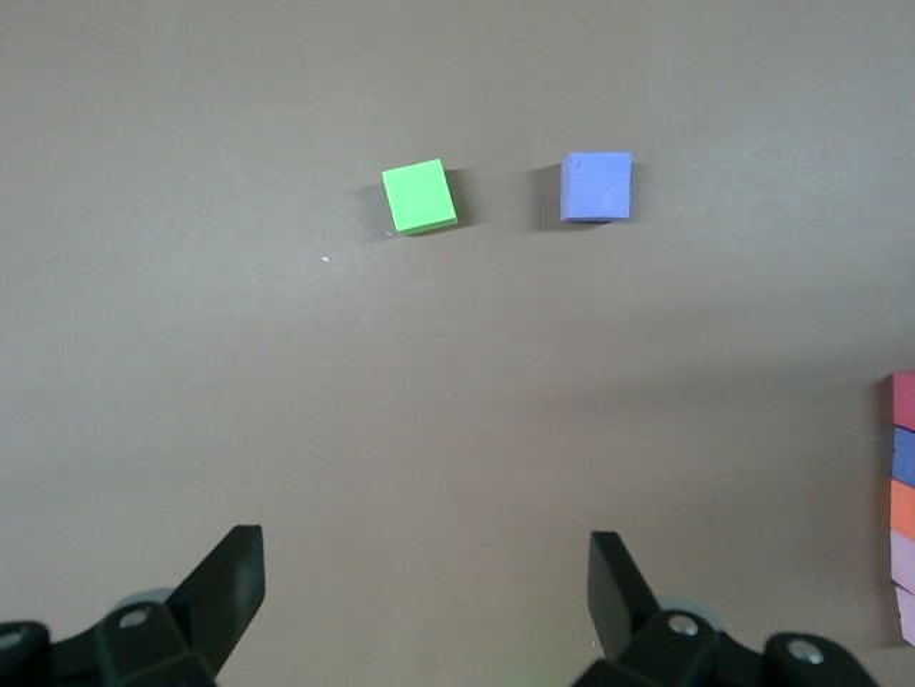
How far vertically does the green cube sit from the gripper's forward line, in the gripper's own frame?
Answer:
Up 17.8 cm.
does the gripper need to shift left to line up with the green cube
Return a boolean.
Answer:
True
